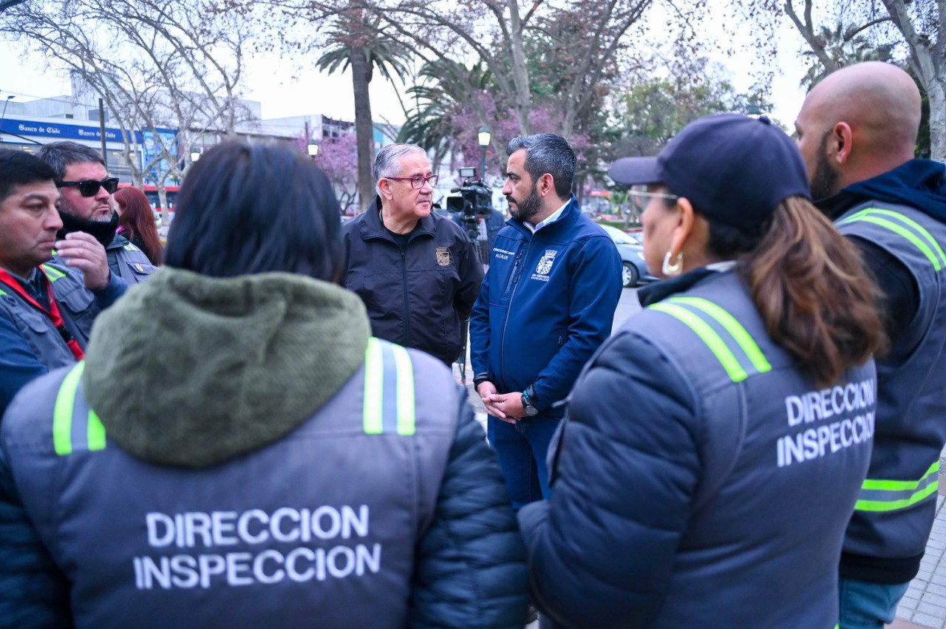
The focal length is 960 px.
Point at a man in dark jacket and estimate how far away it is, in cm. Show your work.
Location: (538, 310)
Edges: (519, 505), (558, 136)
Size in the image = √((558 − 519)² + (505 − 136)²) = 371 px
True size ≈ 86.8 cm
Distance from the camera = focal length × true size / size in the image = 960 × 86.8 / 371 = 224.6 cm
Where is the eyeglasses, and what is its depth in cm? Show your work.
Location: (92, 185)
Edges: (56, 186), (117, 185)
Size in the image = √((117 − 56)² + (186 − 185)²) = 61 px
True size ≈ 14.8 cm
Distance from the camera = focal length × true size / size in the image = 960 × 14.8 / 61 = 232.9 cm
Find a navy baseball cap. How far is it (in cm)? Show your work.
Location: (726, 168)
Edges: (612, 165), (807, 174)
Size in the image = √((807 − 612)² + (174 − 165)²) = 195 px
True size ≈ 26.4 cm
Distance from the camera = focal length × true size / size in the image = 960 × 26.4 / 195 = 130.0 cm
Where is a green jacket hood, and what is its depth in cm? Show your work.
Location: (219, 361)
Edges: (85, 395), (369, 324)
Size in the image = √((369 − 85)² + (395 − 324)²) = 293 px
True size ≈ 35.4 cm
Distance from the camera = focal length × true size / size in the image = 960 × 35.4 / 293 = 116.0 cm
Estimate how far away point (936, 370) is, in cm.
153.9
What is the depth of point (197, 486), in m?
1.174
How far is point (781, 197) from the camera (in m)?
1.290
